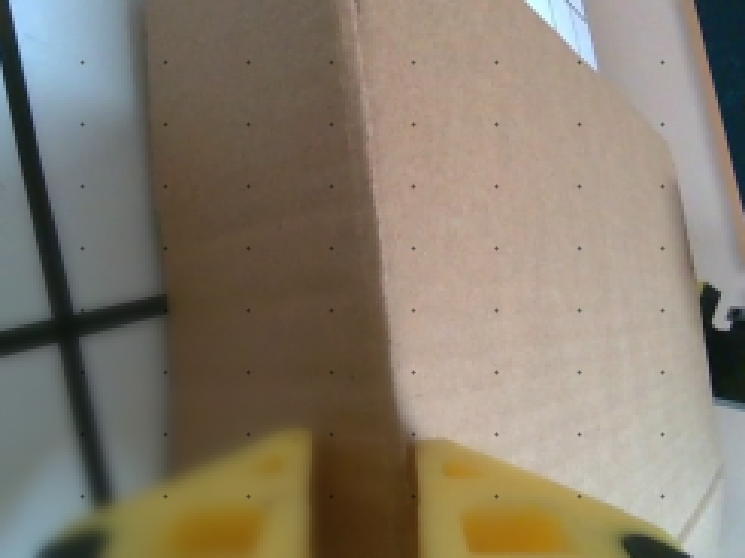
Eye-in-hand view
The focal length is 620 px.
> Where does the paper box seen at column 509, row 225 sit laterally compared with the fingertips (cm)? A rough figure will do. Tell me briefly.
3 cm right.
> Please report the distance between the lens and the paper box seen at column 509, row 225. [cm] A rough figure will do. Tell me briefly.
Around 13 cm.
